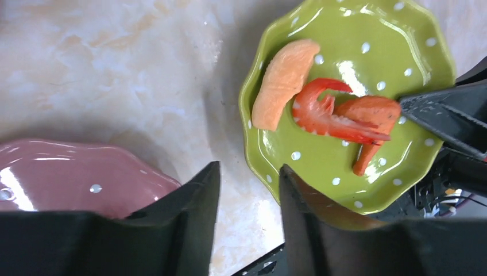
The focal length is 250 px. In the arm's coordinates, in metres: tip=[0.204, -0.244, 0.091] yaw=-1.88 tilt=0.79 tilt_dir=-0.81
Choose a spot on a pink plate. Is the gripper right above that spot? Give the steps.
Pink plate: pixel (60, 175)
Going straight down, the gripper lands at: (208, 144)
Offset right in the picture ≈ -0.107 m
Offset up in the picture ≈ -0.010 m
Picture right, in the arm's axes = (cos(yaw), sin(yaw)) = (cos(-1.88), sin(-1.88)) = (-0.304, -0.953)
Picture up, in the arm's axes = (-sin(yaw), cos(yaw)) = (0.953, -0.304)
Move = offset right × picture right + offset up × picture up = -0.107 × (-0.304, -0.953) + (-0.010) × (0.953, -0.304) = (0.023, 0.105) m
New position = tip + move = (0.204, -0.244) + (0.023, 0.105) = (0.227, -0.139) m
Length of the move = √(0.023² + 0.105²) = 0.107 m
Lined up (within 0.02 m)? 0.107 ≥ 0.02, so no
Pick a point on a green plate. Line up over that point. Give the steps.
Green plate: pixel (384, 53)
Going straight down, the gripper lands at: (208, 144)
Offset right in the picture ≈ 0.137 m
Offset up in the picture ≈ 0.078 m
Picture right, in the arm's axes = (cos(yaw), sin(yaw)) = (cos(-1.88), sin(-1.88)) = (-0.304, -0.953)
Picture up, in the arm's axes = (-sin(yaw), cos(yaw)) = (0.953, -0.304)
Move = offset right × picture right + offset up × picture up = 0.137 × (-0.304, -0.953) + 0.078 × (0.953, -0.304) = (0.033, -0.154) m
New position = tip + move = (0.204, -0.244) + (0.033, -0.154) = (0.237, -0.398) m
Length of the move = √(0.033² + (-0.154)²) = 0.157 m
Lined up already (within 0.02 m)? 0.157 ≥ 0.02, so no
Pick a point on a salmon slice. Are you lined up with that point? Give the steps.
Salmon slice: pixel (291, 62)
Going straight down, the gripper lands at: (208, 144)
Offset right in the picture ≈ 0.052 m
Offset up in the picture ≈ 0.067 m
Picture right, in the arm's axes = (cos(yaw), sin(yaw)) = (cos(-1.88), sin(-1.88)) = (-0.304, -0.953)
Picture up, in the arm's axes = (-sin(yaw), cos(yaw)) = (0.953, -0.304)
Move = offset right × picture right + offset up × picture up = 0.052 × (-0.304, -0.953) + 0.067 × (0.953, -0.304) = (0.048, -0.070) m
New position = tip + move = (0.204, -0.244) + (0.048, -0.070) = (0.252, -0.314) m
Length of the move = √(0.048² + (-0.070)²) = 0.085 m
Lined up (within 0.02 m)? 0.085 ≥ 0.02, so no
